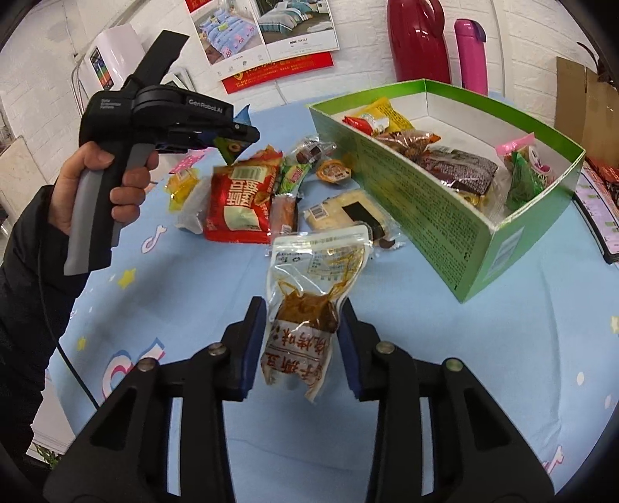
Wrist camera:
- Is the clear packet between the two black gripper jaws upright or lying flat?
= Upright
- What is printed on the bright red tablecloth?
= The tablecloth is light blue, not red; it has stars and music notes.
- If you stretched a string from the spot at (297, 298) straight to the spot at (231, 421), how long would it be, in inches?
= 3.9
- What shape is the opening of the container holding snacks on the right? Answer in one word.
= Rectangular
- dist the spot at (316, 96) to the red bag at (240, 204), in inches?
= 21.5
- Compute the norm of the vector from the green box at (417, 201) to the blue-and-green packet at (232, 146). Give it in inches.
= 7.2
